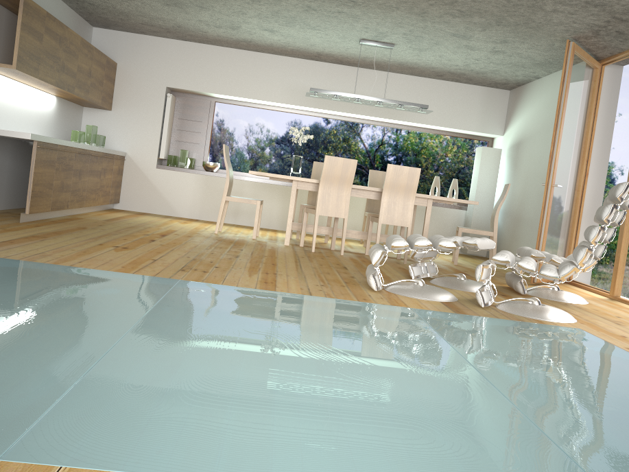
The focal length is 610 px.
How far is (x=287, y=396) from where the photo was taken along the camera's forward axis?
6.36 feet

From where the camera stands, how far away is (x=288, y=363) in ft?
7.50

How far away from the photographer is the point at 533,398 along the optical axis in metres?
2.26

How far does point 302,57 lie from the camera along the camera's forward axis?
8.46 meters

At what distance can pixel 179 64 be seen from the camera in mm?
8418

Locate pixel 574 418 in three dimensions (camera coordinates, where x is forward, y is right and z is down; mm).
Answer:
(2099, 892, 624)

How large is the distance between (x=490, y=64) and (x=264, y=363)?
617 cm

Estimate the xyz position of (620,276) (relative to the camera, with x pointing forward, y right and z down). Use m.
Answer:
(5.70, 2.88, 0.38)

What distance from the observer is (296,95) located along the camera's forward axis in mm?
8549

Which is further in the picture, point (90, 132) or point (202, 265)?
point (90, 132)

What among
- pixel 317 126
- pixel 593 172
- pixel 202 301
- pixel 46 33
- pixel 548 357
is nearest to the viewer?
pixel 548 357

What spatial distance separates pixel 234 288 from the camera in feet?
12.0

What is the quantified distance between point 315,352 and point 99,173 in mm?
5711

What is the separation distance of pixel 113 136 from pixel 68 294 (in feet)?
19.7

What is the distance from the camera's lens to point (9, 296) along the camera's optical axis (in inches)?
108

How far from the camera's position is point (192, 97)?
29.1 ft

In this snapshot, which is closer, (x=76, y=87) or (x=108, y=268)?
(x=108, y=268)

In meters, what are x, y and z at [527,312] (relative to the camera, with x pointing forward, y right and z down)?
(4.09, 1.43, 0.51)

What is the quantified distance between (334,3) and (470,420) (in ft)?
15.6

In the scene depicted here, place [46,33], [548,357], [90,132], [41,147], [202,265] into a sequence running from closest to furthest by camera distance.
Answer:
1. [548,357]
2. [202,265]
3. [41,147]
4. [46,33]
5. [90,132]

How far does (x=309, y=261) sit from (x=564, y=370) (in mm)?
3056

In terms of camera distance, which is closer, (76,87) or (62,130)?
(76,87)

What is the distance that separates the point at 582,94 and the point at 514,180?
205 centimetres
